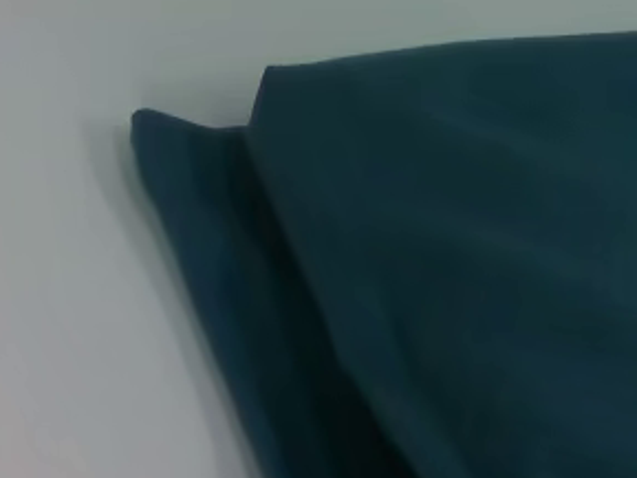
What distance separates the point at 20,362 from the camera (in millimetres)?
252

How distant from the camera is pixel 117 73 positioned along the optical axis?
308mm

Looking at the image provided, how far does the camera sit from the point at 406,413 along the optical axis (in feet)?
0.840

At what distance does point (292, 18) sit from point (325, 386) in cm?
11.2

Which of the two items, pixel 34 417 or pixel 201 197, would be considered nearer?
pixel 34 417

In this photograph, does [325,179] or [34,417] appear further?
[325,179]

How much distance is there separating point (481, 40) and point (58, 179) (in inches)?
4.97

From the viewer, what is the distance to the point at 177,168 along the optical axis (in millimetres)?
287

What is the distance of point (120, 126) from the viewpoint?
11.71 inches

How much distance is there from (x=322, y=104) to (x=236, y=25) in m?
0.040

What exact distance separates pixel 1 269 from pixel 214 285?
1.64 inches

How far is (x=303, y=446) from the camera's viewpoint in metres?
0.257

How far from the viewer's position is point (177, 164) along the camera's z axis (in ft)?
0.943

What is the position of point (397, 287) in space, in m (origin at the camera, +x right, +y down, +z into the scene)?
(0.016, 0.010, 0.274)

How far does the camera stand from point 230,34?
0.328 metres

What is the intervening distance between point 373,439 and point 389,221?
0.158 ft

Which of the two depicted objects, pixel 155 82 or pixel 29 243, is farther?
pixel 155 82

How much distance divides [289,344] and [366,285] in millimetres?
20

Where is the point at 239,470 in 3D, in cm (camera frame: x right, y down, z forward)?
(-1.4, 4.2, 25.1)

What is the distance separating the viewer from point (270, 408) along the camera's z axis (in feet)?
0.854

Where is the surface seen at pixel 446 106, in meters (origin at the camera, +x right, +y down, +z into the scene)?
(0.030, -0.032, 0.318)
